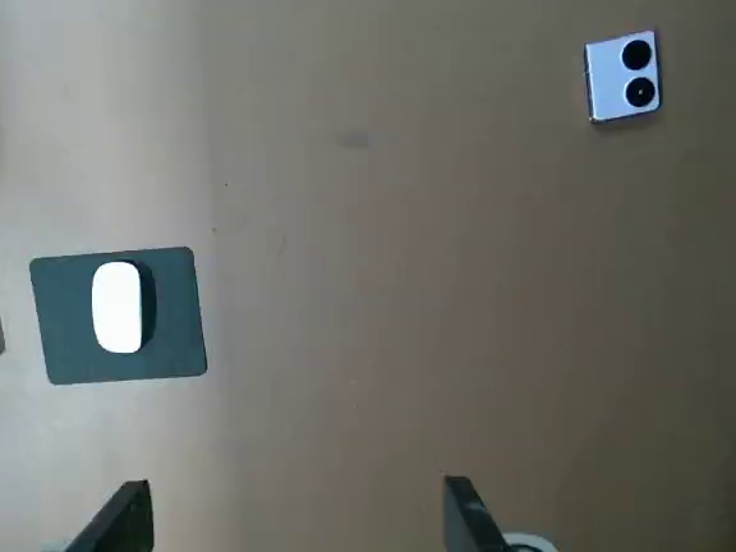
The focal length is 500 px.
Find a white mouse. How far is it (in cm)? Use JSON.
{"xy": [115, 286], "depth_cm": 59.4}
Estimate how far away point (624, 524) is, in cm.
64.2
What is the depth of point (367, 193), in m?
0.59
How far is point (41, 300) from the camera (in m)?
0.62
